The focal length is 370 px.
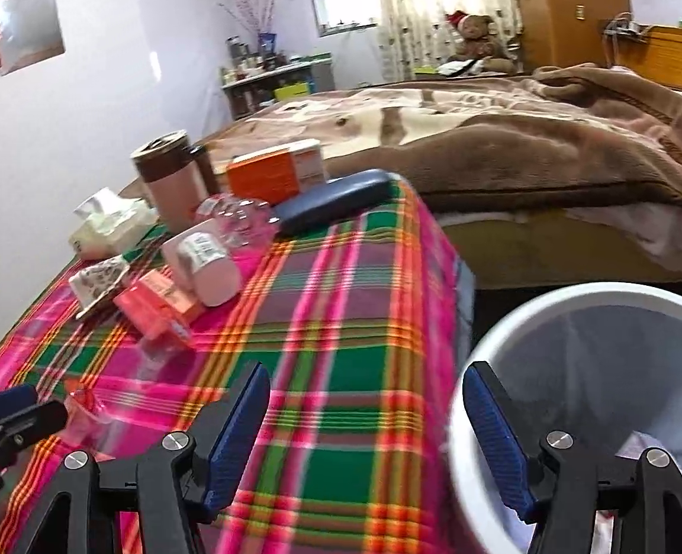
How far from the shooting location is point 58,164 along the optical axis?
118.1cm

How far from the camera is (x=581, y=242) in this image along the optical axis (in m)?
0.552

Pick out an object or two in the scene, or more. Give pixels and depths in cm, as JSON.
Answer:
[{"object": "white trash bin", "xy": [626, 418], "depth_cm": 22.8}, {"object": "brown blanket", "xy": [520, 146], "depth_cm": 56.5}]

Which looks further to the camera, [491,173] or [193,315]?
[491,173]

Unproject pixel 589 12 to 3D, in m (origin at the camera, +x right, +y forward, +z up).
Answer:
(1.275, 1.188, 1.406)

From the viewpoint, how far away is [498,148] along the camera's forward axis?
576 millimetres

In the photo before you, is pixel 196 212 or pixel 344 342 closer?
pixel 344 342

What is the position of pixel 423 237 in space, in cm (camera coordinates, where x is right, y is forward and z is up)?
(9.2, 40.0, 4.5)

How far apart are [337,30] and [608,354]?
112.03 inches

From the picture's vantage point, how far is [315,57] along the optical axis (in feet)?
7.897

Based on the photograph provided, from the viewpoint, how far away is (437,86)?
154.4cm

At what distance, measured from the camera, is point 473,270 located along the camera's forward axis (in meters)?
0.646

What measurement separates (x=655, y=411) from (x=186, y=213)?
0.577 m

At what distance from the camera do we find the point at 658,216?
436 millimetres

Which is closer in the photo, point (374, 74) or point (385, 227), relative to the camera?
point (385, 227)

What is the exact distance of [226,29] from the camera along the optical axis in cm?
223.9

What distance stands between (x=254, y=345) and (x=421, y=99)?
4.415 ft
